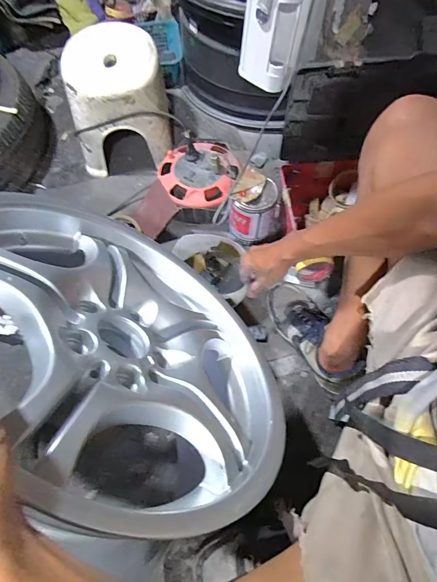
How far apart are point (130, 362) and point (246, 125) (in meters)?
0.83

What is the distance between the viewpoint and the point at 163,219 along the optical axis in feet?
2.71

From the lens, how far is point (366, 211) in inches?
16.90

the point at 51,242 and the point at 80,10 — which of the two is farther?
the point at 80,10

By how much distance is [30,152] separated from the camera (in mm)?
880

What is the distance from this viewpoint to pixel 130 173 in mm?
980

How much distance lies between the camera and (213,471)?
382 mm

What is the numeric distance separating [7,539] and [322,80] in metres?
0.72

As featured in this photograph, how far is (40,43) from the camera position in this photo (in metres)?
1.14

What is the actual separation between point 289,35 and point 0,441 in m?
0.67

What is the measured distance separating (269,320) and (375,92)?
467mm

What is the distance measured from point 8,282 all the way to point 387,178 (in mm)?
472

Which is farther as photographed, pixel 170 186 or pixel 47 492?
pixel 170 186

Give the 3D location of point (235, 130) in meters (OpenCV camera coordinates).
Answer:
(0.049, -0.458, 1.019)

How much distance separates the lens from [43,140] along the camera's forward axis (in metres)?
0.94

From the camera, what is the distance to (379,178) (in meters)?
0.48

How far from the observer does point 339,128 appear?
27.72 inches

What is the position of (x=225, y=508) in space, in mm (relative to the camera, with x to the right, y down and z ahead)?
(6, 190, 312)

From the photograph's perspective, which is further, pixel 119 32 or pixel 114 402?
pixel 119 32

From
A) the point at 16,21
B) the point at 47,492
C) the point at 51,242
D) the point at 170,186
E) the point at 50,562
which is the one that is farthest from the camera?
the point at 16,21

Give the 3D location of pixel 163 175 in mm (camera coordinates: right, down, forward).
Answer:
(-130, -273, 845)

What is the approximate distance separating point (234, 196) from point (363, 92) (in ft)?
0.97

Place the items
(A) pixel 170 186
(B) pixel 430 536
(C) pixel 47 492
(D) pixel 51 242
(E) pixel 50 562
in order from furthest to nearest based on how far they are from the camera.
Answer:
(A) pixel 170 186, (D) pixel 51 242, (B) pixel 430 536, (C) pixel 47 492, (E) pixel 50 562
